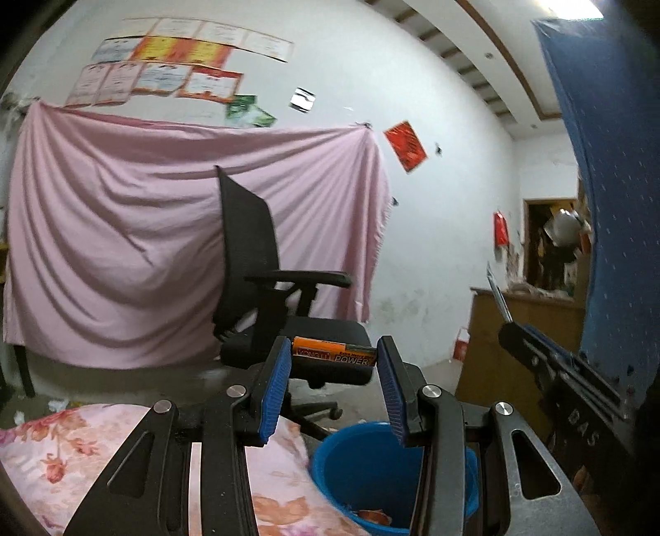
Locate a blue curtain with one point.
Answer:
[611,165]

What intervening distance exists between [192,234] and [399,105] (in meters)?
1.600

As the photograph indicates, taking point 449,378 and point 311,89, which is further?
point 449,378

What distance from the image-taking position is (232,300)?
0.616m

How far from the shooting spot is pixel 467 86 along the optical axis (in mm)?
2090

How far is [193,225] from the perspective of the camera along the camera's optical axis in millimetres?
861

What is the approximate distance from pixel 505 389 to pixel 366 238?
908 mm

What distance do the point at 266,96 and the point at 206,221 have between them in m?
0.707

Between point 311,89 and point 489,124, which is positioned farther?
point 489,124

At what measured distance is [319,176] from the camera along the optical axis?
1.160 m

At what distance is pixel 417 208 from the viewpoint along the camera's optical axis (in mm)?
1603

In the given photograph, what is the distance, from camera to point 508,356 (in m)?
0.600

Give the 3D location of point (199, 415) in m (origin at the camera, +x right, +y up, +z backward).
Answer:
(-0.044, -0.045, -0.066)

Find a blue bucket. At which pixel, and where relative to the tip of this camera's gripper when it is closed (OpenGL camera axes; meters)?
(363, 466), offset (0.062, -0.325, -0.254)

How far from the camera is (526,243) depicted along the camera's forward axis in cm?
288.1

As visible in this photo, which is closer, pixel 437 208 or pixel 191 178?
pixel 191 178

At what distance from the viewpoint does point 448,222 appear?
1.822m

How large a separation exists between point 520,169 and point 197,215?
430.5 cm

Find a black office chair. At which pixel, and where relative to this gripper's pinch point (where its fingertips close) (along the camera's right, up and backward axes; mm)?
[264, 289], offset (-142, 12, -397)

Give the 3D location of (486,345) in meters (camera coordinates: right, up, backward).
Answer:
(0.484, -0.210, -0.665)

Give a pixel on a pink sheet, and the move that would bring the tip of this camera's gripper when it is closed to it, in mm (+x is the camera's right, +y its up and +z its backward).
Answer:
(124, 239), offset (-779, 181, -579)

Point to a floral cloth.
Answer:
(74,450)
